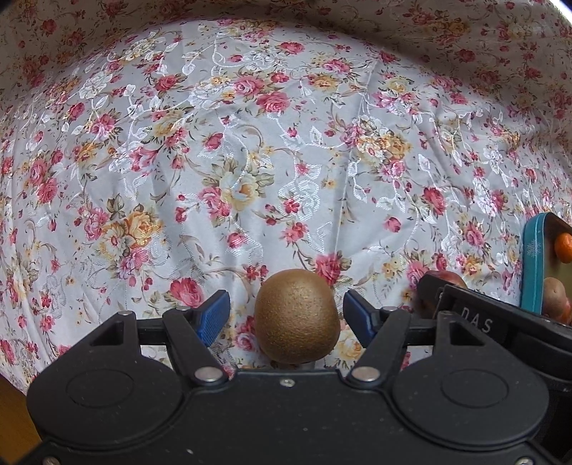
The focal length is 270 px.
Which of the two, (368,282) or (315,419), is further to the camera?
(368,282)

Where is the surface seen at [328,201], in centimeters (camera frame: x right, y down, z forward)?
(2.9, -2.3, 19.5)

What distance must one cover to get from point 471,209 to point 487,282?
0.239 feet

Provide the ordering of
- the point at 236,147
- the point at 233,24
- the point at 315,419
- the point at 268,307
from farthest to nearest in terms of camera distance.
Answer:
1. the point at 233,24
2. the point at 236,147
3. the point at 268,307
4. the point at 315,419

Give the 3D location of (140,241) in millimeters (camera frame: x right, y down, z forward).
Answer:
(-105, 6, 169)

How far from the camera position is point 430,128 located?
0.220 m

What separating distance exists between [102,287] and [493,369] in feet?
0.729

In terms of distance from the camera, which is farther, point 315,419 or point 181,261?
point 181,261

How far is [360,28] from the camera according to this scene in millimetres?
254

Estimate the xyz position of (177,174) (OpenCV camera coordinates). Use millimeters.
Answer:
(-82, -43, 183)

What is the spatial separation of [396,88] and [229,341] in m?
0.283

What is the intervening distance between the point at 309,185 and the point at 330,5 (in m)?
0.239

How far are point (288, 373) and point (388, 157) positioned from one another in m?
0.203

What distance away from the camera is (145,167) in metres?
0.184

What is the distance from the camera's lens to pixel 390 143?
218mm

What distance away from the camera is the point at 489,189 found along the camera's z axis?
0.226 m

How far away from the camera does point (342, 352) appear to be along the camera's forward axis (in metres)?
0.173

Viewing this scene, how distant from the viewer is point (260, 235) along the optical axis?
18.2 centimetres

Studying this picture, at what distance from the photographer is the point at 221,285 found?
17.1 centimetres

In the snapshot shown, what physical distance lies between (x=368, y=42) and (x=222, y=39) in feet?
0.566

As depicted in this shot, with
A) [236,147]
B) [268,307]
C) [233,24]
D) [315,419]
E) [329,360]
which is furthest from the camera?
[233,24]

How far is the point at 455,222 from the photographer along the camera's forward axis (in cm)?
20.9

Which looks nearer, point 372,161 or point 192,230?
point 192,230
